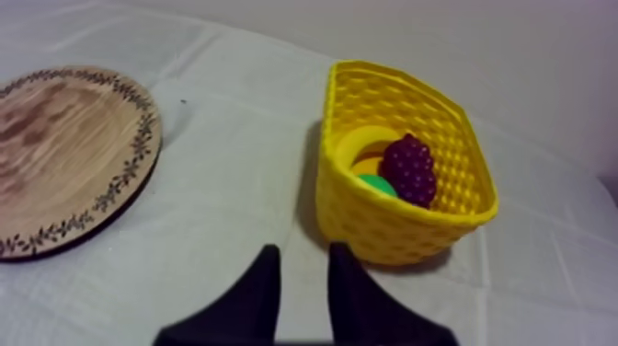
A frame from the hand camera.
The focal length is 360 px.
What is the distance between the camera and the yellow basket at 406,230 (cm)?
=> 28.1 centimetres.
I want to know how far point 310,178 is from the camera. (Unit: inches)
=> 15.6 inches.
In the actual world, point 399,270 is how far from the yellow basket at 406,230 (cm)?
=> 8.2 centimetres.
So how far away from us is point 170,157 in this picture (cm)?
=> 35.6 centimetres.
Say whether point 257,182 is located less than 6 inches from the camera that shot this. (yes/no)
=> No.
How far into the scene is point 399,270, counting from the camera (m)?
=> 0.344 metres.
